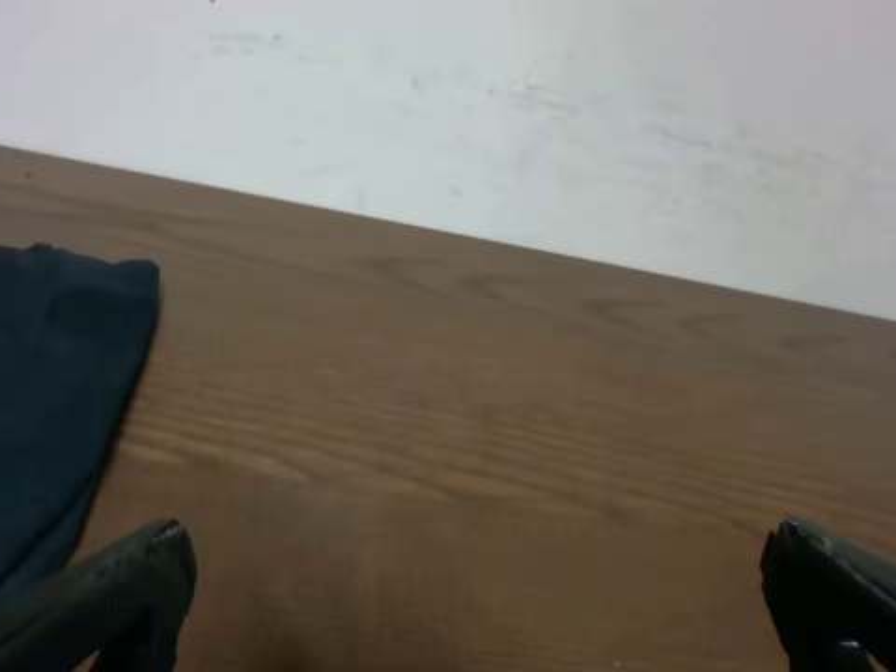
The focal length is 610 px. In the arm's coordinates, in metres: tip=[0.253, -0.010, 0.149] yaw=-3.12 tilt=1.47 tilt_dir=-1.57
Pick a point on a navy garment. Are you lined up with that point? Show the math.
Navy garment: pixel (15, 325)
Going straight down, the gripper lands: below the picture
Offset right in the picture ≈ -0.234 m
Offset up in the picture ≈ 0.227 m
Picture right, in the arm's axes = (cos(yaw), sin(yaw)) = (cos(-3.12), sin(-3.12)) = (-1.000, -0.022)
Picture up, in the arm's axes = (-sin(yaw), cos(yaw)) = (0.022, -1.000)
Move = offset right · picture right + offset up · picture up = -0.234 · (-1.000, -0.022) + 0.227 · (0.022, -1.000) = (0.239, -0.222) m
New position = tip + move = (0.253, -0.010) + (0.239, -0.222) = (0.492, -0.232) m
Length of the move = √(0.239² + (-0.222)²) = 0.326 m
Lined up (within 0.02 m)? 0.326 ≥ 0.02, so no
